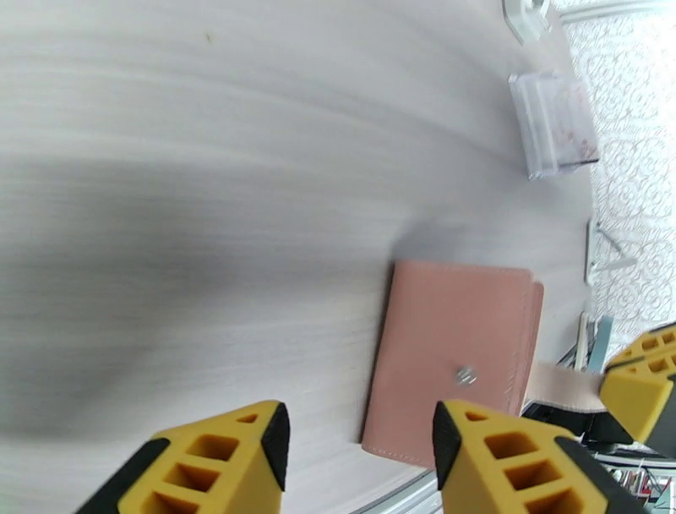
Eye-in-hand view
<question>Estimate depth: the strap seen at (561, 384). Answer in m. Just the number.</question>
<answer>0.144</answer>
<question>What's the distance from my viewpoint to the point at (580, 161)? Answer in m. Just the number.</question>
<answer>0.311</answer>
<question>Less than 0.36 metres from the camera: is that where the metal stud seen at (463, 374) is? Reply YES or NO.</question>
<answer>YES.</answer>
<question>what is distance of the point at (236, 165) to the camera
Answer in m. Just the number.</question>
<answer>0.131</answer>
<question>Depth comparison between the point at (513, 368) and the point at (188, 385): which is farther?</question>
<answer>point at (513, 368)</answer>
<question>Determine the additional camera distance of the point at (438, 159) over the point at (174, 391). Answer in m. Just the number.</question>
<answer>0.104</answer>
<question>How much distance separates the camera from the point at (320, 445)? Answer in m. Just the number.</question>
<answer>0.156</answer>
